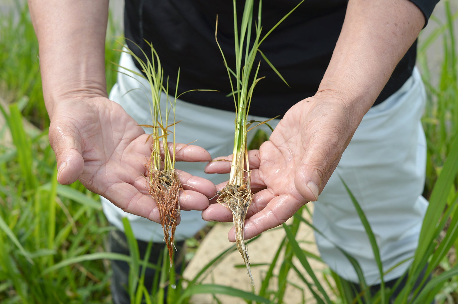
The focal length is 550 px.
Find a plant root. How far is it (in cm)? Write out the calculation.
Location: (238, 211)
Edges: (234, 184), (251, 284)
Size in the image = √((251 - 234)² + (284 - 184)²) = 101 px
Real size ≈ 9.2 cm
Distance from the camera = focal length · real size / size in the image = 550 · 9.2 / 101 = 50.1 cm
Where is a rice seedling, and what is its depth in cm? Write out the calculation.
Location: (160, 141)
Edges: (151, 43), (171, 264)
Size in the image = √((171 - 151)² + (264 - 43)²) = 222 px
Real size ≈ 21.7 cm
Distance from the camera = focal length · real size / size in the image = 550 · 21.7 / 222 = 53.8 cm
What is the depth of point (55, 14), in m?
0.529
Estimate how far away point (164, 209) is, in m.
0.506
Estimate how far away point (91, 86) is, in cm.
53.8
